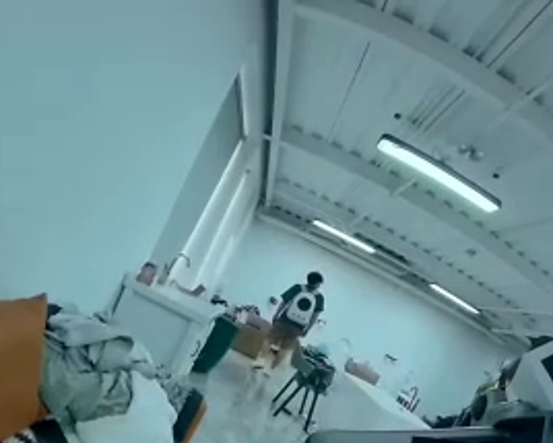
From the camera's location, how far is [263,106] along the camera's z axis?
3.221 meters

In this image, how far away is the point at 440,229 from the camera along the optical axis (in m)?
4.057

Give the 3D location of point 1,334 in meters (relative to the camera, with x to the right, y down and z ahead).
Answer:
(-0.572, 0.210, 0.458)

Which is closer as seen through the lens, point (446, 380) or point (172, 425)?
point (172, 425)

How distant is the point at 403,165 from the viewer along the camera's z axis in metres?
3.417

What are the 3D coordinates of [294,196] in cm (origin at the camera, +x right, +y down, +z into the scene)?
(26.7, -37.6, 489.1)

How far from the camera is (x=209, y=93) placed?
1.745m

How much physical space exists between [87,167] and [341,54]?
6.975 ft

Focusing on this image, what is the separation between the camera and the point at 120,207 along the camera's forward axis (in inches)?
47.62

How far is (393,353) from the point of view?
4560mm

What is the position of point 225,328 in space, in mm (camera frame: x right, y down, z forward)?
(-463, 1017, 2823)

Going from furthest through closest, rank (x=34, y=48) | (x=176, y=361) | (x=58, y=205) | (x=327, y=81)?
(x=327, y=81) > (x=176, y=361) > (x=58, y=205) > (x=34, y=48)

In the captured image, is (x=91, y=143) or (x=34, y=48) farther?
(x=91, y=143)

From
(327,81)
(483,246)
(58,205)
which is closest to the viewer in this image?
(58,205)

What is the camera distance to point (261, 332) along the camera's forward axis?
385.9 cm

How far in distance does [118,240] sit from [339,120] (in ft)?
8.355

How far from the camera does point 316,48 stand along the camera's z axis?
95.53 inches

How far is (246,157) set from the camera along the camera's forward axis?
12.792 ft

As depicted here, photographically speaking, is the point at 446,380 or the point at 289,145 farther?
the point at 446,380

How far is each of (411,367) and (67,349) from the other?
5073 mm

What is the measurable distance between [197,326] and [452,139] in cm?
256.4

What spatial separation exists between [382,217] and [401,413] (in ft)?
8.729

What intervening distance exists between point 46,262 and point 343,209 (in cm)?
449.1
